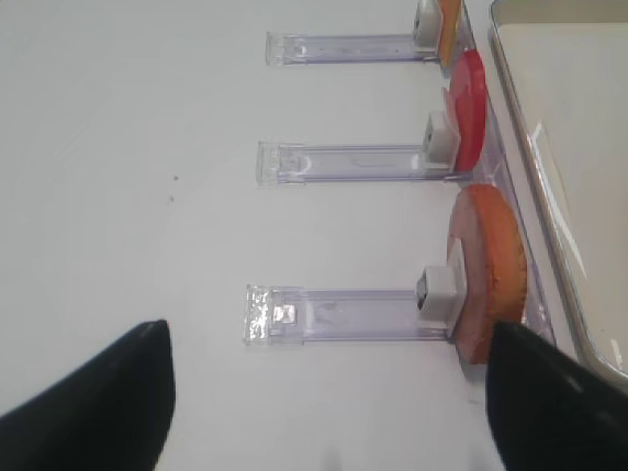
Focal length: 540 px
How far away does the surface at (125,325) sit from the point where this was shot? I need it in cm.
27.3 cm
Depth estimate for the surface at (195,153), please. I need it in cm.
40.0 cm
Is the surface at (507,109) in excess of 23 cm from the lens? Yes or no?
yes
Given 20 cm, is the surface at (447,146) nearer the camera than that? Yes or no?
no
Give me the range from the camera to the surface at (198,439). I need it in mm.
280 mm
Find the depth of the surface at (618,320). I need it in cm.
29.2 cm
